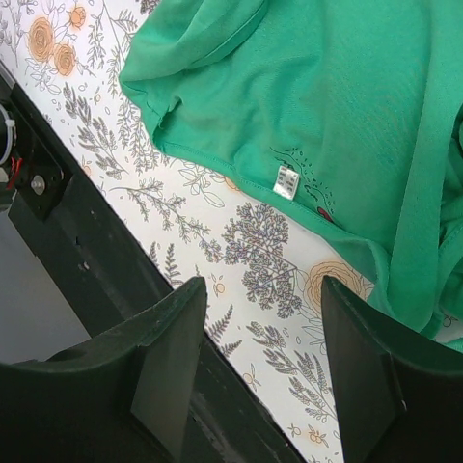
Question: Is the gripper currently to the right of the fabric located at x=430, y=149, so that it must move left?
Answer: nope

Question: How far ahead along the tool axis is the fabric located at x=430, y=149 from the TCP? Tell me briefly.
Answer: Around 40 millimeters to go.

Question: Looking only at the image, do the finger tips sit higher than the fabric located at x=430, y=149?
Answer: Nope.

